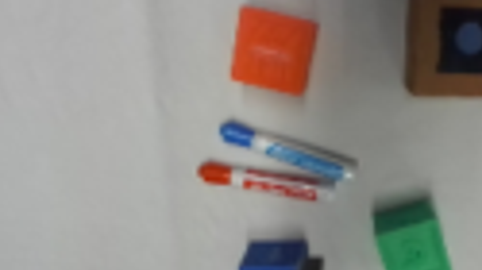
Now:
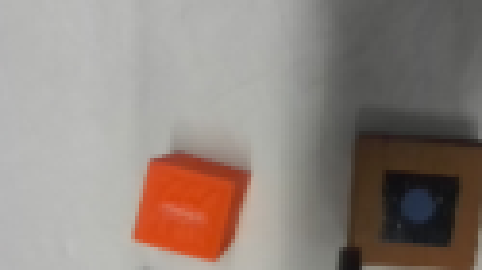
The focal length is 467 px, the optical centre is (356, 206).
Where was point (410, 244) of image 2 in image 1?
[463, 76]
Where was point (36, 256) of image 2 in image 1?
[139, 111]
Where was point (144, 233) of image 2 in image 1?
[240, 72]
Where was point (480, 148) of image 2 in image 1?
out of view
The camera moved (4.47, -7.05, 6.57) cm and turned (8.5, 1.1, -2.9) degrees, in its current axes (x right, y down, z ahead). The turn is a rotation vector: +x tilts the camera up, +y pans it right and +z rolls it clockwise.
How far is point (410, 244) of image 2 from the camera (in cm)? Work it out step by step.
Same point in image 1: (463, 76)
Lens distortion: small
Without the rotation = (463, 76) rotated by (-8.5, -1.1, 2.9) degrees = (455, 154)
Parallax in y = 154 − 244 = -90 px
Pixels from centre = 154 − 206 = -52 px
Depth = (focal length × move down − pixels from centre × move ahead) ÷ parallax = (467 × (-7.05) − (-52) × 6.57) ÷ (-90) = (-3292.35 − (-341.64)) ÷ (-90) = -2950.71 ÷ (-90) = 32.8 cm
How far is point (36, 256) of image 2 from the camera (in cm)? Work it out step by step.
Same point in image 1: (139, 111)
Lens distortion: small
Without the rotation = (139, 111) rotated by (-8.5, -1.1, 2.9) degrees = (136, 170)
Parallax in x = 136 − 36 = 100 px
Pixels from centre = 136 − 356 = -220 px
Depth = (focal length × move right − pixels from centre × move ahead) ÷ parallax = (467 × 4.47 − (-220) × 6.57) ÷ 100 = (2087.49 − (-1445.4)) ÷ 100 = 3532.89 ÷ 100 = 35.3 cm
